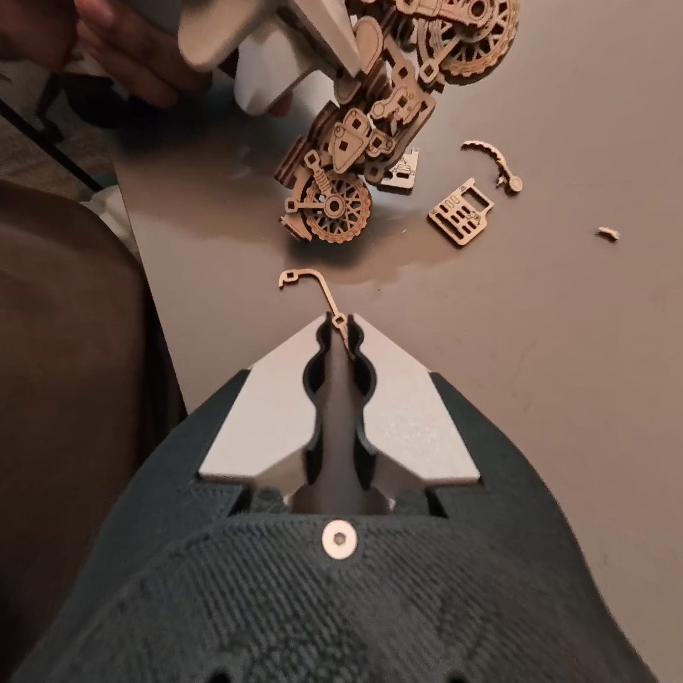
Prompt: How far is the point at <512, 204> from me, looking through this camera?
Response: 17.1 centimeters

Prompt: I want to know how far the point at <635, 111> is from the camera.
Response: 18.4 centimeters

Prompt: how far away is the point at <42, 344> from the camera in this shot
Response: 13.9 centimeters

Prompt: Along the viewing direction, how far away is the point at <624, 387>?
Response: 14.9 centimeters

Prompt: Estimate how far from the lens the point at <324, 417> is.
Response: 14.7 centimeters

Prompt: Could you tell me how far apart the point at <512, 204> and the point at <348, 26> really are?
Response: 12.3 centimeters

